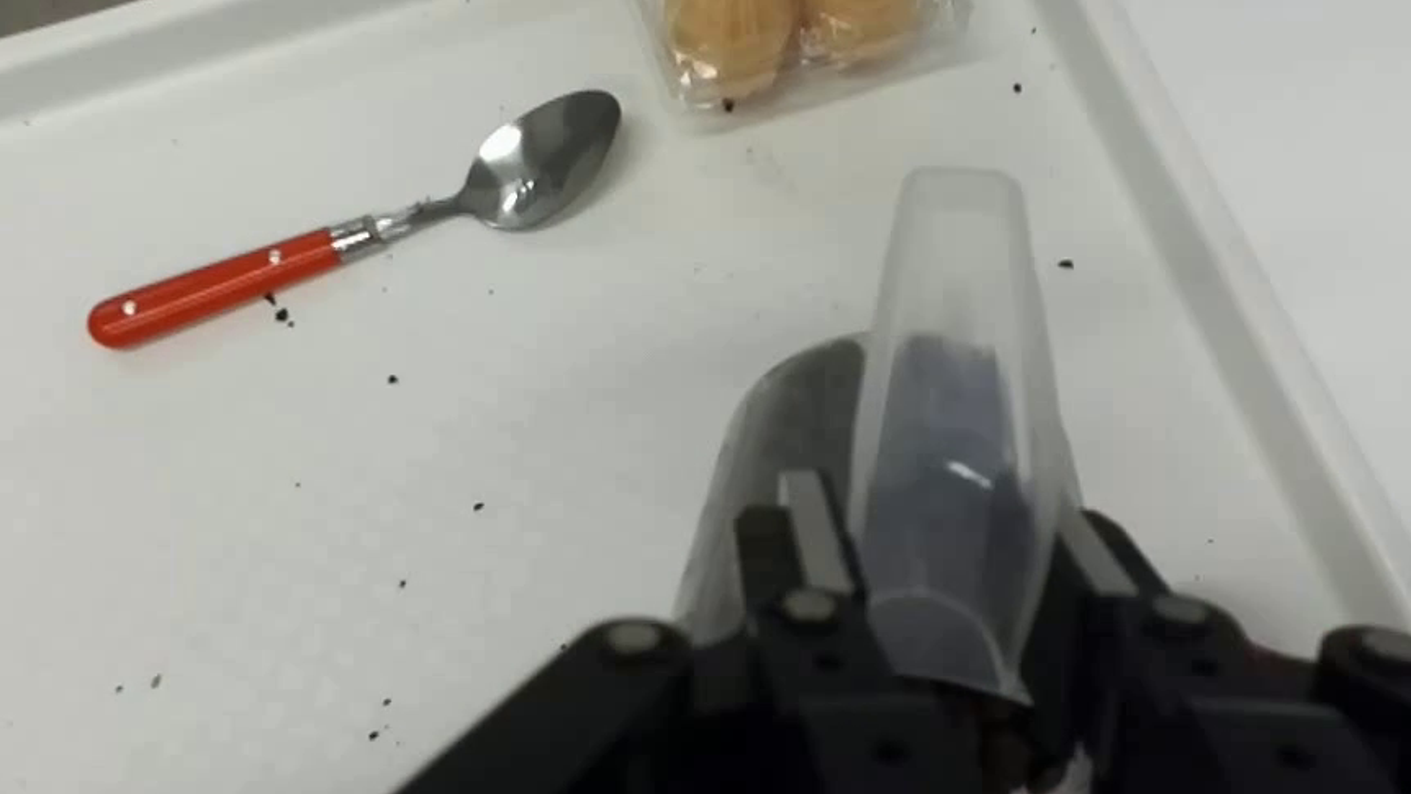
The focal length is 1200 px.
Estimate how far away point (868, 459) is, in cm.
16.9
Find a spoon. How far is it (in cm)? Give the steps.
Position in the image: (544, 151)
Edges: (142, 343), (616, 131)
Size in the image = √((616 - 142)² + (343 - 131)²) = 519 px
Real size ≈ 17.6 cm
Depth = focal length · real size / size in the image = 1200 · 17.6 / 519 = 40.7 cm
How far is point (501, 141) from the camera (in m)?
0.413
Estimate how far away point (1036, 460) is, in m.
0.167
